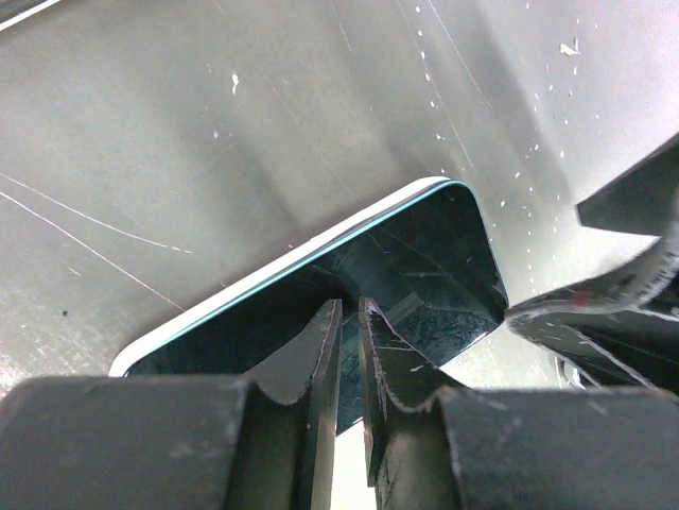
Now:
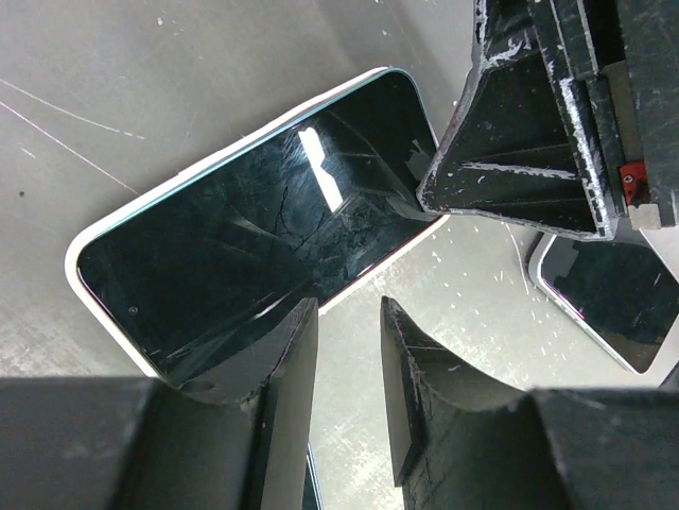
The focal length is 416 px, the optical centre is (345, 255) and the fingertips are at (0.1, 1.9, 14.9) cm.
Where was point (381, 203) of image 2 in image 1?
[433, 316]
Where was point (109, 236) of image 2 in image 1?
[157, 353]
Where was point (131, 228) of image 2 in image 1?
[177, 347]
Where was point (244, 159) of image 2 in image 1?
[294, 278]
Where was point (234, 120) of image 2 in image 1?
[284, 231]
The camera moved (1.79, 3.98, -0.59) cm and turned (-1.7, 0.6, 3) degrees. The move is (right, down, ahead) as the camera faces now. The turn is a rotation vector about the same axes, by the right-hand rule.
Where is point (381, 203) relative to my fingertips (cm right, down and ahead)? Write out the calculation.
In image 1: (433, 316)
Lens distortion: small
Without the rotation = (433, 316) rotated by (1.7, -0.6, -3) degrees = (431, 299)
Parallax in y = 299 - 203 = 96 px
Pixels from centre = 299 - 255 = 44 px
Depth = (focal length · move down - pixels from centre · move ahead) / parallax = (416 · 3.98 - 44 · (-0.59)) / 96 = (1655.68 - (-25.96)) / 96 = 1681.64 / 96 = 17.5 cm
Right of the camera = (x - centre x) · depth / focal length = (381 - 345) · 17.5 / 416 = 1.5 cm
Down from the camera = (y - centre y) · depth / focal length = (203 - 255) · 17.5 / 416 = -2.2 cm
From the fingertips = (right, down, depth) - fingertips = (1.5, -2.2, 17.5) - (0.1, 1.9, 14.9) = (1.4, -4.1, 2.6) cm
Is that point where the fingertips would close? no
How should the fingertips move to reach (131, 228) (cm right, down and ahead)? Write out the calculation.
In image 1: (177, 347)
Lens distortion: small
Without the rotation = (177, 347) rotated by (1.7, -0.6, -3) degrees = (178, 343)
Parallax in y = 343 - 228 = 115 px
Pixels from centre = 343 - 255 = 88 px
Depth = (focal length · move down - pixels from centre · move ahead) / parallax = (416 · 3.98 - 88 · (-0.59)) / 115 = (1655.68 - (-51.92)) / 115 = 1707.6 / 115 = 14.8 cm
Right of the camera = (x - centre x) · depth / focal length = (131 - 345) · 14.8 / 416 = -7.6 cm
Down from the camera = (y - centre y) · depth / focal length = (228 - 255) · 14.8 / 416 = -1.0 cm
From the fingertips = (right, down, depth) - fingertips = (-7.6, -1.0, 14.8) - (0.1, 1.9, 14.9) = (-7.7, -2.9, -0.1) cm
Is that point where the fingertips would close? no
